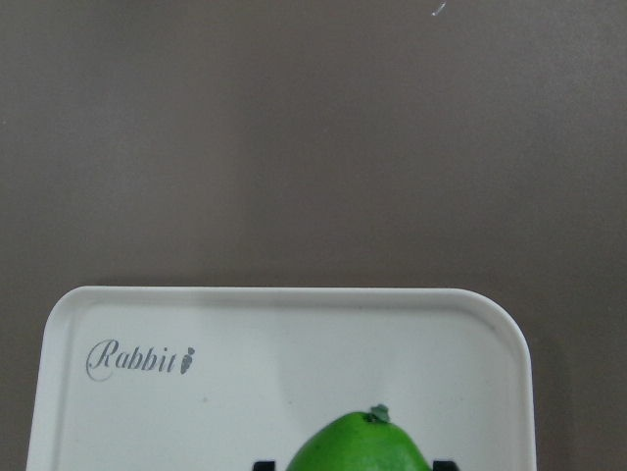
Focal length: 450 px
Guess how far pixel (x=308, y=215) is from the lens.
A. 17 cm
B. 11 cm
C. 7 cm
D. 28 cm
D.
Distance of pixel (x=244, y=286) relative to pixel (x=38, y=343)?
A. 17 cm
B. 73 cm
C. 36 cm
A.
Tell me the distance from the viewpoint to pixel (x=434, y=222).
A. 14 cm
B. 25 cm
B.
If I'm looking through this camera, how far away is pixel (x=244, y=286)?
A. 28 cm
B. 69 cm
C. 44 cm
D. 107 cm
A.
